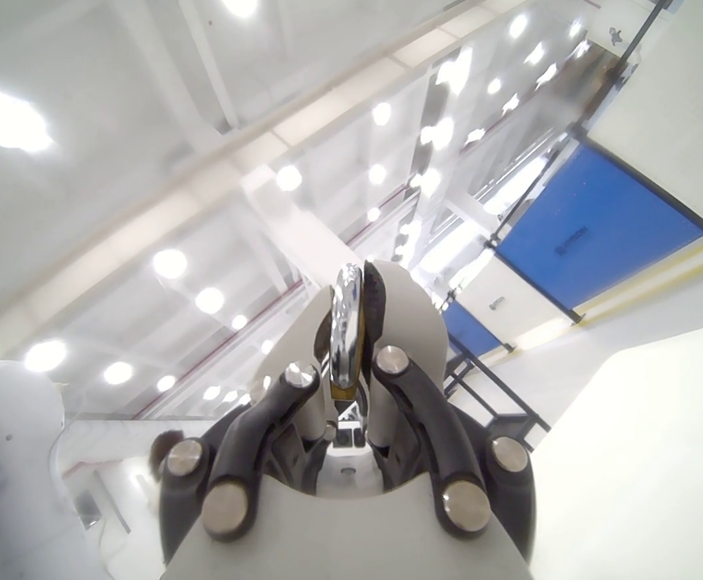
Measured in 3D, the distance from the surface at (645, 349) to the surface at (96, 336) is 11.6 feet.
The camera sees the surface at (597, 159) at a depth of 6.4 feet.
The segment joining the surface at (597, 159) and the surface at (538, 308) has a length of 5.9 feet.
The segment joining the surface at (645, 329) and the surface at (272, 198) has a length of 8.7 feet.
